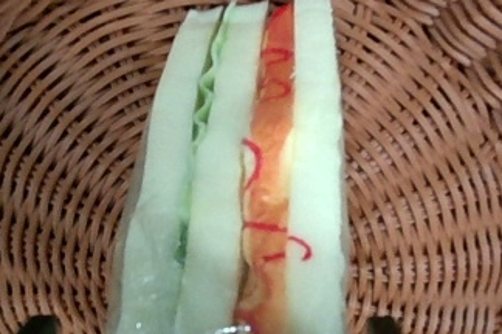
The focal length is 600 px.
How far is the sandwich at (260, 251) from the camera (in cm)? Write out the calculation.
True size: about 5.2 cm
Endpoints: (121, 244), (347, 256)
Size in pixels = sqrt((347 - 121)^2 + (256 - 244)^2) = 226 px
Distance = focal length * true size / size in pixels = 600 * 5.2 / 226 = 13.8 cm
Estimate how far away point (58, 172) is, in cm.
21.4
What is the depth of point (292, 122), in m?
0.152
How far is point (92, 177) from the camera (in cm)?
21.5
